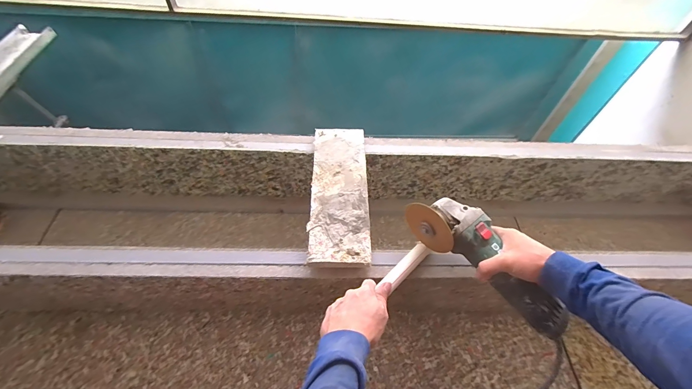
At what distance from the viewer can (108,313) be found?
0.66m

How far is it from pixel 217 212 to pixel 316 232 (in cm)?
40.8

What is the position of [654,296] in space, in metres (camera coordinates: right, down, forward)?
(0.342, 0.113, 0.347)

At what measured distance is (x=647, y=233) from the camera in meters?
0.85

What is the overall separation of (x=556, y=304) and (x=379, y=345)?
35.4cm

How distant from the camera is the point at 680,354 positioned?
0.30 m

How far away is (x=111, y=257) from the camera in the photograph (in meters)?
0.54

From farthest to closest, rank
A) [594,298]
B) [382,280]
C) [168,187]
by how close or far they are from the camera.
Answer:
1. [168,187]
2. [382,280]
3. [594,298]

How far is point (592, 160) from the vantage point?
29.15 inches

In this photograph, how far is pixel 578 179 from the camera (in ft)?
2.65

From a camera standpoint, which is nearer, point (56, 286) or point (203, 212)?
point (56, 286)

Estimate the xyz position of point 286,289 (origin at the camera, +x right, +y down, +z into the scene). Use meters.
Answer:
(-0.114, 0.180, 0.594)

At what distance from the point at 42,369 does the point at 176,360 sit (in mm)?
245

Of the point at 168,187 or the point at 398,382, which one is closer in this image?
the point at 398,382

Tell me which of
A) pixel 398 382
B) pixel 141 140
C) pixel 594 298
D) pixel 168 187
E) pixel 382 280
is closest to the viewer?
pixel 594 298

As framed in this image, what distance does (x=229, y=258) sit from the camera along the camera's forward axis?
0.55 meters

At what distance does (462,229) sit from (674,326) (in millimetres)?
245

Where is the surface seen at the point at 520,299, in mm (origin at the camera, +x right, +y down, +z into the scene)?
(261, 157, 468)

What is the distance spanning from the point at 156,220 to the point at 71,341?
0.980 feet

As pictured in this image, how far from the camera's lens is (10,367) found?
0.60 meters

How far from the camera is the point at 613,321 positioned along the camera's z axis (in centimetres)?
35.7

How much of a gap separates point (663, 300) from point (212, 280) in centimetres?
61.4

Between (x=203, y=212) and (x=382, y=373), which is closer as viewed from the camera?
(x=382, y=373)
